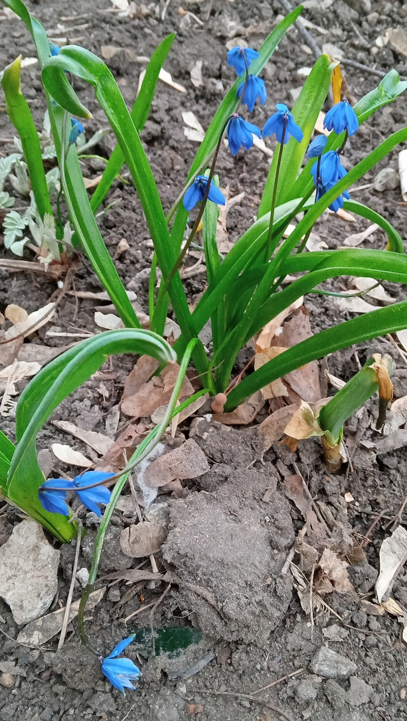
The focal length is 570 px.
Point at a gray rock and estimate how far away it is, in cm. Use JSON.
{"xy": [331, 664], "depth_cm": 29.3}
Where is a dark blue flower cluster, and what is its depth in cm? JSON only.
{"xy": [245, 127], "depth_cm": 25.9}
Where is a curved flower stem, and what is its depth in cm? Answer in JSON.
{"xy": [121, 483], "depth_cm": 26.3}
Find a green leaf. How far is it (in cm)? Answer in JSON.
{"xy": [132, 158], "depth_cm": 27.6}
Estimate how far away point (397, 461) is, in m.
0.36
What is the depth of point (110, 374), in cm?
38.1
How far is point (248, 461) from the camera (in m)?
0.34
